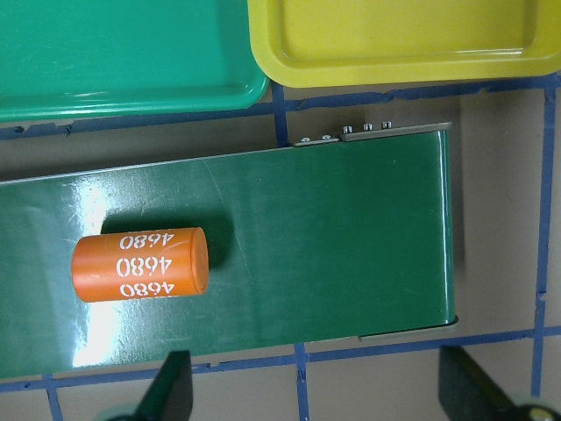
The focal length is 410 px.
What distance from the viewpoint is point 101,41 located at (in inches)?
12.91

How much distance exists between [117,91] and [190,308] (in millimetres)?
186

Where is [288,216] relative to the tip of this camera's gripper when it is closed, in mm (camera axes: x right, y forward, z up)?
(-7, 135, 54)

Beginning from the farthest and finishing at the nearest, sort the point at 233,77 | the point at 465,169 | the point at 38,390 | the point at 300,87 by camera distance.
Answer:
the point at 38,390
the point at 465,169
the point at 233,77
the point at 300,87

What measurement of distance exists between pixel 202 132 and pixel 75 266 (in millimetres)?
147

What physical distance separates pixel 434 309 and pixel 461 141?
14.9 centimetres

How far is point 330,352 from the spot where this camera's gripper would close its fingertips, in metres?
0.252

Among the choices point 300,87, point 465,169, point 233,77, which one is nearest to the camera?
point 300,87

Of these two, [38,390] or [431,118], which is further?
[38,390]

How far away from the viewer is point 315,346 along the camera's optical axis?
1.298ft

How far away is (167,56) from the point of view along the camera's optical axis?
1.089ft

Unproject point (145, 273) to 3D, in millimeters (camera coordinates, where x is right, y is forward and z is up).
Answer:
(-89, 265, -41)

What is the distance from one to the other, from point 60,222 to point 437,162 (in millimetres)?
272

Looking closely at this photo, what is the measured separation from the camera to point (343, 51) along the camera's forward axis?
0.336m

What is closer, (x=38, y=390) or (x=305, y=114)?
(x=305, y=114)

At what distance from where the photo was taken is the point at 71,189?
287 millimetres

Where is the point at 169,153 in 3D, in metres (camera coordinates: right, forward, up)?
(-0.097, 0.350, 0.049)

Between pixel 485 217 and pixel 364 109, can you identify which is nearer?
pixel 364 109

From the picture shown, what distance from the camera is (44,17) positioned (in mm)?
322

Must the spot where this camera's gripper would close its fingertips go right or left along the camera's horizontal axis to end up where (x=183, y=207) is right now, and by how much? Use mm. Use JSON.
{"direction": "left", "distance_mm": 82}

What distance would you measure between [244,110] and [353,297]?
177mm

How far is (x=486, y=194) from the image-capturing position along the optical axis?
14.51 inches

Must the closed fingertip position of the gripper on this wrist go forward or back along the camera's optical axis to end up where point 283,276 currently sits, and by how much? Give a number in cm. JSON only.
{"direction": "forward", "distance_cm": 14.4}

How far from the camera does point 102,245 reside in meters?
0.273

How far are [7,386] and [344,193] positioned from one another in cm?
37.6

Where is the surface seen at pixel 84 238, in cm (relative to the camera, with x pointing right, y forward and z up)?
(-13.6, 28.0, -1.9)

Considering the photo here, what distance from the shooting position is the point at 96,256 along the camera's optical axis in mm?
269
